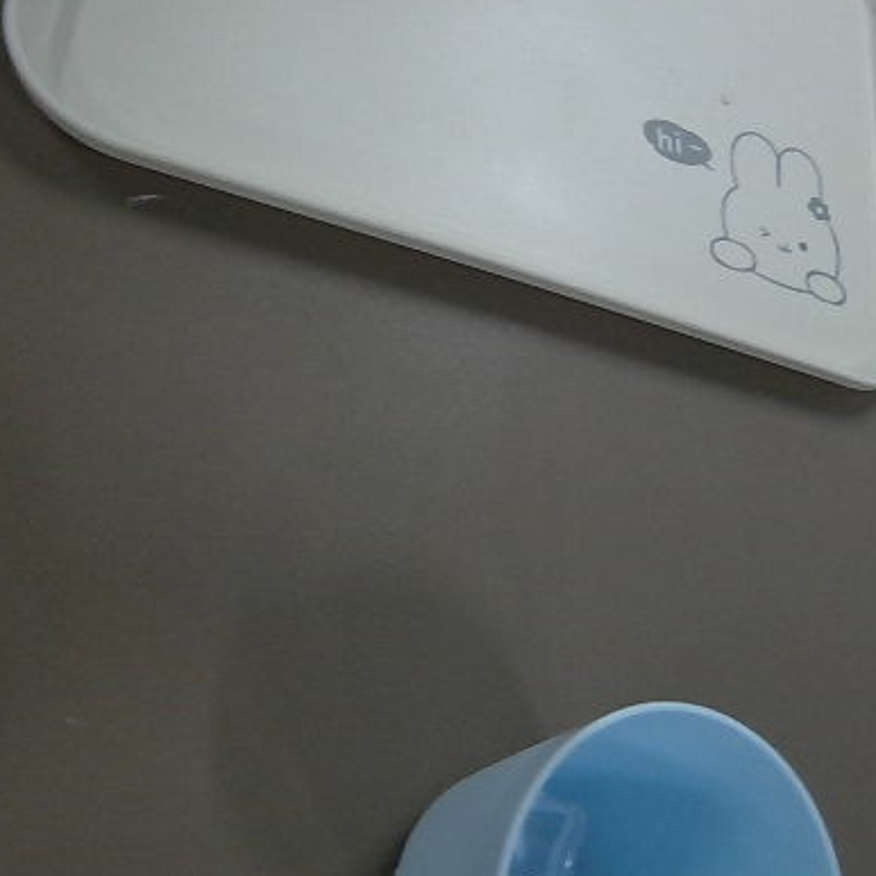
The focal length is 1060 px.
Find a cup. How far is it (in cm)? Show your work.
Pixel: (654, 822)
Edges: (420, 820), (820, 820)
Span in pixels = 820 − 420 = 400 px
Actual span ≈ 9.1 cm
Depth = focal length × actual span / span in pixels = 1060 × 9.1 / 400 = 24.1 cm
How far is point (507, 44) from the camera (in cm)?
35.0
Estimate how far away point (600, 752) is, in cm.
23.3
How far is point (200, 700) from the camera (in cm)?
24.3
